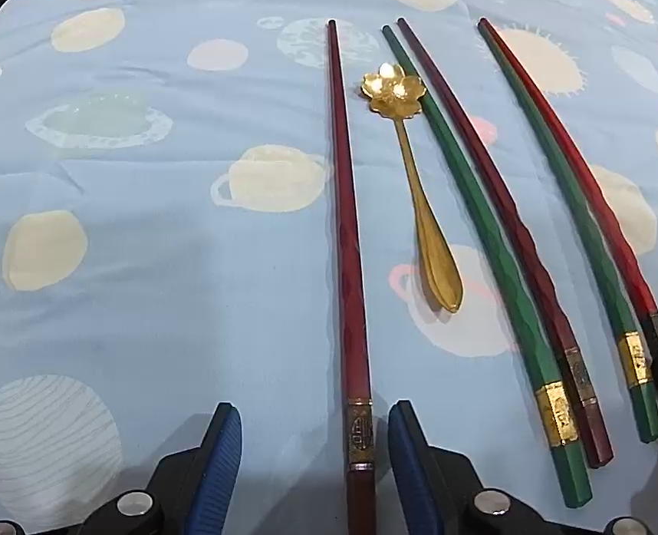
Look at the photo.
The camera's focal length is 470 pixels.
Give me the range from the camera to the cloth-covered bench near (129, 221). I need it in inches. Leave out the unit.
6.1

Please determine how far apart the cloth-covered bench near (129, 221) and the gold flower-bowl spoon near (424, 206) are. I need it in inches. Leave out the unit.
4.2

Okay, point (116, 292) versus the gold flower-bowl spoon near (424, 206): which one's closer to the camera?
point (116, 292)

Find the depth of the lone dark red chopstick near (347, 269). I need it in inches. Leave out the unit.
6.0

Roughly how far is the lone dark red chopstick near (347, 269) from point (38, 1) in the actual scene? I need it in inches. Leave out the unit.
11.6

